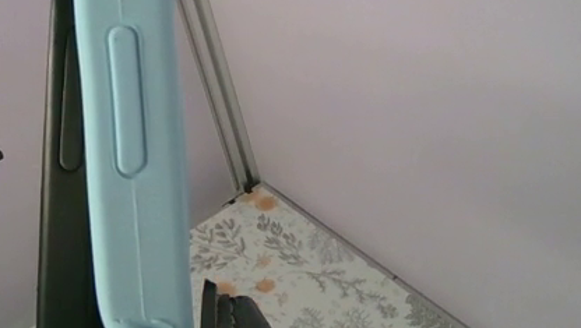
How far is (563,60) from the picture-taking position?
378mm

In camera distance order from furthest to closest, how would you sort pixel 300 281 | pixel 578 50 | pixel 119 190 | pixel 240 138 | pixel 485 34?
pixel 240 138 → pixel 300 281 → pixel 485 34 → pixel 578 50 → pixel 119 190

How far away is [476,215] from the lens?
52.6 cm

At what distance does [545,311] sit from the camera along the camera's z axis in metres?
0.523

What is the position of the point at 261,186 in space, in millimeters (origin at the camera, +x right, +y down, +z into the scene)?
(-43, 30, 845)

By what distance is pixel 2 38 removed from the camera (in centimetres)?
59.9

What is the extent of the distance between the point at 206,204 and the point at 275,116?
20.7 centimetres

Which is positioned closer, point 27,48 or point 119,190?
point 119,190

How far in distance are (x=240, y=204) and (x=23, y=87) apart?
328 millimetres

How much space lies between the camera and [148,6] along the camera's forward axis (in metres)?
0.068

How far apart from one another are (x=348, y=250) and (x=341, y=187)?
78 millimetres

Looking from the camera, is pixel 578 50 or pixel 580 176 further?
pixel 580 176

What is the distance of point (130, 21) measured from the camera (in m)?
0.067

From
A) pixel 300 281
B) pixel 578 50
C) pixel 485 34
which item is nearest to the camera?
pixel 578 50

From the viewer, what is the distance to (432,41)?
1.485 feet

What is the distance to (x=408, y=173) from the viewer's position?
1.870 feet

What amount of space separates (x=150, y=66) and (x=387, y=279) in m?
0.635

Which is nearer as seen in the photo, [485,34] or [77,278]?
[77,278]

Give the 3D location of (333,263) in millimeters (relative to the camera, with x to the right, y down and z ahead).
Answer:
(44, 111, 710)

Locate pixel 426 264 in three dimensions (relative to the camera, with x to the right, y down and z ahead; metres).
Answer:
(0.129, 0.098, 0.635)

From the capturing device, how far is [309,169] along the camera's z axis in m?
0.734

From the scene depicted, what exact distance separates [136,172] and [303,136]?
632 mm
